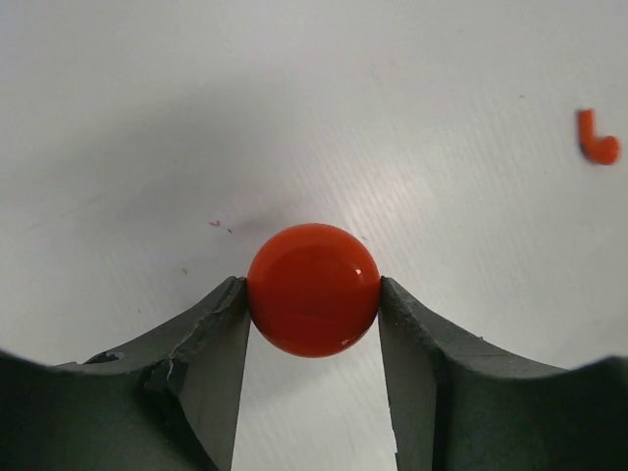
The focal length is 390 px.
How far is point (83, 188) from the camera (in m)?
0.18
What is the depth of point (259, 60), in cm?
18.1
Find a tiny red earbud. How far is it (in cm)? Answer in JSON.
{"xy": [602, 151], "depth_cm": 20.1}
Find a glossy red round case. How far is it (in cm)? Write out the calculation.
Position in the image: (314, 324)
Edges: (306, 224), (323, 356)
Size in pixels = √((323 - 306)² + (356 - 224)²) = 133 px
True size ≈ 4.7 cm
Distance = focal length · true size / size in pixels = 390 · 4.7 / 133 = 13.8 cm
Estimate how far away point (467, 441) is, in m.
0.06
